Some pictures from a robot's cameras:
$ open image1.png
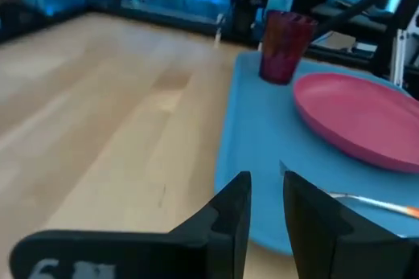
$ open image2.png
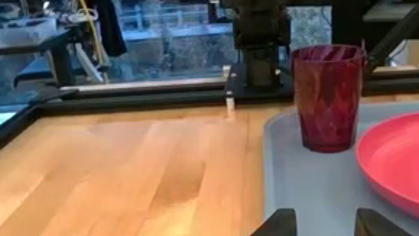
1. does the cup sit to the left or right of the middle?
right
